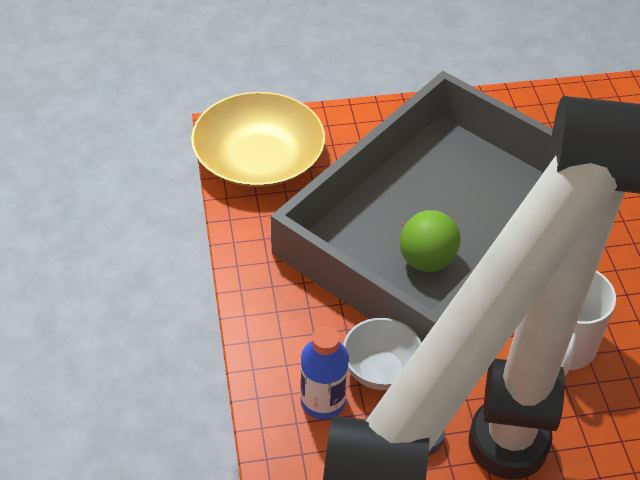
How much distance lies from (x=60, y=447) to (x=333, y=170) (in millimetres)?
967

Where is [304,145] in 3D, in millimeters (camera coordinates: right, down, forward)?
(-22, -137, 1539)

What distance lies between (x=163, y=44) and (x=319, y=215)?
5.121ft

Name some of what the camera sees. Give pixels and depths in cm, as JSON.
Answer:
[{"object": "bottle", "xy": [324, 374], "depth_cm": 118.6}]

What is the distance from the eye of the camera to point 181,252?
2.392 metres

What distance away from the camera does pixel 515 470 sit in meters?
1.190

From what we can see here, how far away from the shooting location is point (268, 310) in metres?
1.359

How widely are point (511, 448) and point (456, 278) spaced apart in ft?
0.908

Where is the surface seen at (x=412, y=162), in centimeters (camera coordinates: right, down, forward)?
(13.4, -11.2, 153.4)

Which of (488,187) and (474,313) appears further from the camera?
(488,187)

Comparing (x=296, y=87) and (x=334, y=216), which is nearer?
(x=334, y=216)

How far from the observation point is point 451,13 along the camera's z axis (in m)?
2.983

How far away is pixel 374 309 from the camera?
1.331 m

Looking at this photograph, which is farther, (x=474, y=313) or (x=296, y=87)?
(x=296, y=87)

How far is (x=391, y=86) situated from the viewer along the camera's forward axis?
2.776 m

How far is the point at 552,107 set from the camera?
5.323 ft

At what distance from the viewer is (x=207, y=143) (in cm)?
153.0

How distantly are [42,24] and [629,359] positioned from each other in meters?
2.096
